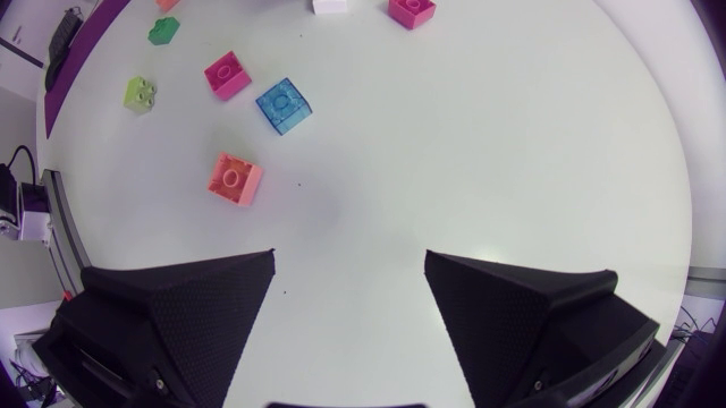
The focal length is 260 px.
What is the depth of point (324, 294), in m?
0.18
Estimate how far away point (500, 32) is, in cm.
20.1
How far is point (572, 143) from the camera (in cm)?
18.6
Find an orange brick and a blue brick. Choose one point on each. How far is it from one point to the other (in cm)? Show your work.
Orange brick: pixel (235, 178), depth ≈ 18.3 cm
Blue brick: pixel (285, 104), depth ≈ 18.0 cm
Offset across the image ≈ 6.7 cm
Depth offset = 18.3 - 18.0 = 0.3 cm
Straight-line distance = √(offset across the image² + depth offset²) = √(6.7² + 0.3²) = 6.7 cm
